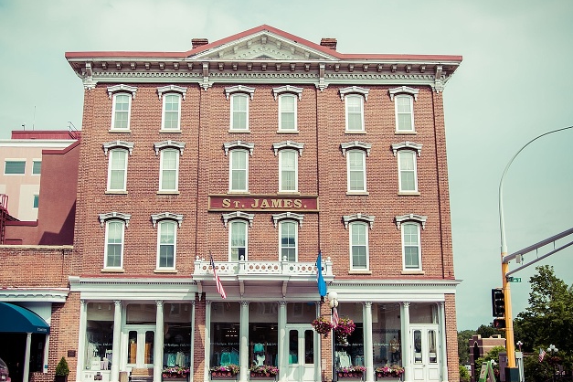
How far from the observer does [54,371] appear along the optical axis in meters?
27.1

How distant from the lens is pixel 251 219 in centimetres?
2965

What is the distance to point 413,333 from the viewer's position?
29444 millimetres

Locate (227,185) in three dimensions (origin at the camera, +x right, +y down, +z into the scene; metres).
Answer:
(-2.88, -0.29, 30.17)

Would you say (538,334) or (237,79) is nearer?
(237,79)

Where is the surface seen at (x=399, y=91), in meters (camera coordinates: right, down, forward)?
(5.66, -4.95, 31.60)

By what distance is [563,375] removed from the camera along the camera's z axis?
5375 cm

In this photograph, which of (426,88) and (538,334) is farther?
(538,334)

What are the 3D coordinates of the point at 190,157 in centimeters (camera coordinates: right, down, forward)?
(-469, -163, 3045)

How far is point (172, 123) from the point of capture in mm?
30946

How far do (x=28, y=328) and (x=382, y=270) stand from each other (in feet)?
52.0

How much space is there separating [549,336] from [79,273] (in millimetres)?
42371

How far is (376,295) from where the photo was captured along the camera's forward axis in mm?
29161

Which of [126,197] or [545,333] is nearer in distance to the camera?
[126,197]

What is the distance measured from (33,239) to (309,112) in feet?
53.0

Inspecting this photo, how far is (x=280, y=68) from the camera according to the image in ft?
102

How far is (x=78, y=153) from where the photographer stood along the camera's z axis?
34102mm

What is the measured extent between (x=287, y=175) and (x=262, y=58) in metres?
5.87

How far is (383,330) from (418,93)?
1184cm

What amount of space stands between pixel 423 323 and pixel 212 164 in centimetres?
1262

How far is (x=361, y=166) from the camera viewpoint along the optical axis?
30876 mm
